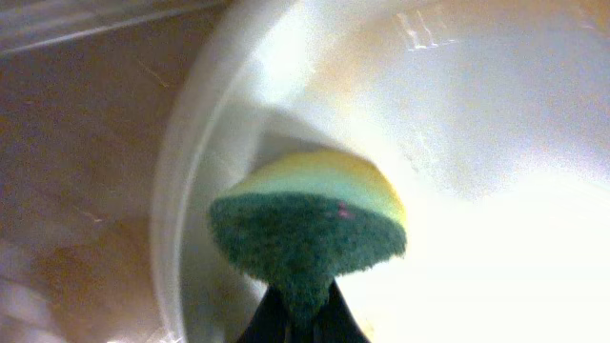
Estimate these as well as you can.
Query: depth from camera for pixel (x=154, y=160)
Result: 8.4 cm.
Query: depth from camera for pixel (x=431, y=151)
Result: 9.2 cm.
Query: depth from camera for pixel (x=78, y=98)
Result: 7.8 cm.
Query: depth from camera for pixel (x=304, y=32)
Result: 8.0 cm.
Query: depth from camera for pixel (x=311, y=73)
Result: 8.3 cm.
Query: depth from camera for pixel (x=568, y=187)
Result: 10.0 cm.
